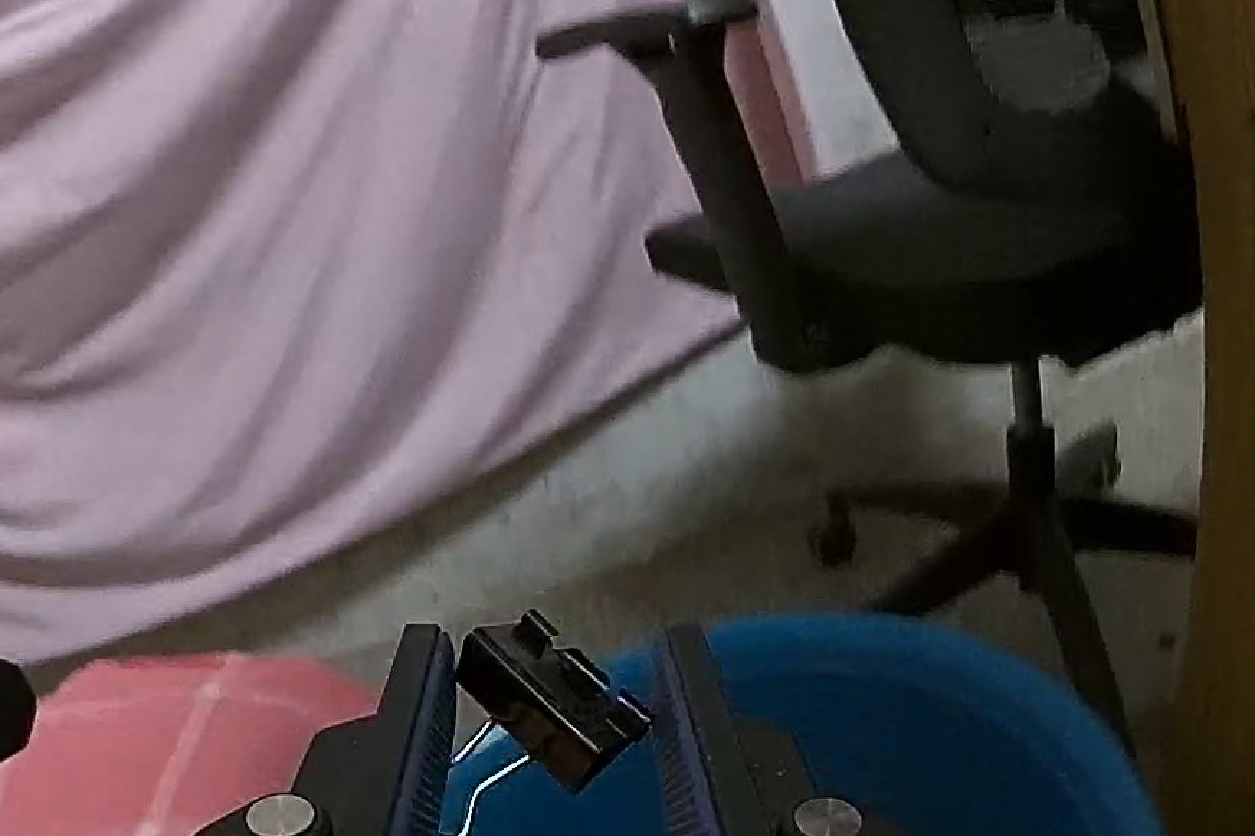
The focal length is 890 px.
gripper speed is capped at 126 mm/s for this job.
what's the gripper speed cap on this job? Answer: it's capped at 126 mm/s.
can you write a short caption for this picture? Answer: a gripper holds a black clip near a round blue tub, with a pink cloth and a dark office chair behind.
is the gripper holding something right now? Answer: yes, there's something held between its jaws.
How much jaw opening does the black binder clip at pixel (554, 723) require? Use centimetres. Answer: approx. 1.4 cm
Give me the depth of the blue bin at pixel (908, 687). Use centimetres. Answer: approx. 27.1 cm
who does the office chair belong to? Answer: can't tell, the photo doesn't show who owns the chair.
